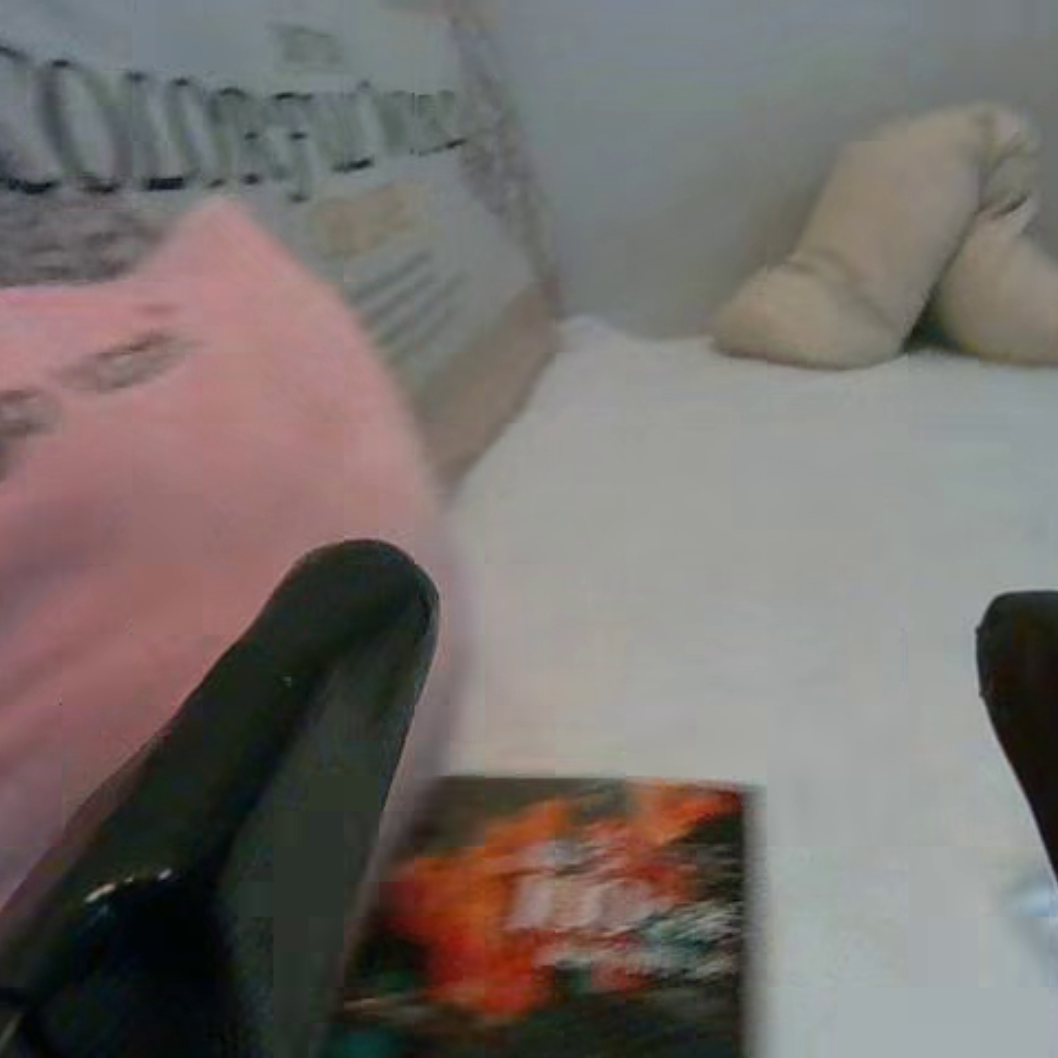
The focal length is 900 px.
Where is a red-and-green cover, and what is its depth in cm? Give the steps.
Position in the image: (549, 929)
Endpoints: (373, 916), (748, 916)
Span in pixels = 748 − 373 = 375 px
True span ≈ 14.0 cm
Depth = focal length × true span / span in pixels = 900 × 14.0 / 375 = 33.6 cm
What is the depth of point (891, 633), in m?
0.527
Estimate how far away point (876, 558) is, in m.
0.620
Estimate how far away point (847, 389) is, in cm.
99.9
